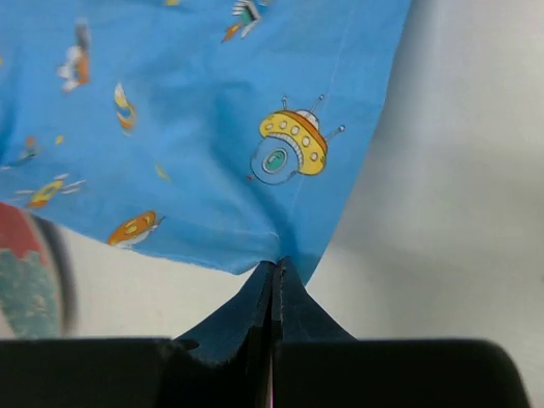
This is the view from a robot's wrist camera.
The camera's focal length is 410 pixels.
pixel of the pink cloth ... not in frame
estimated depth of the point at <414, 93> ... 18.8 cm
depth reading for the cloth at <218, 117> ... 22.0 cm
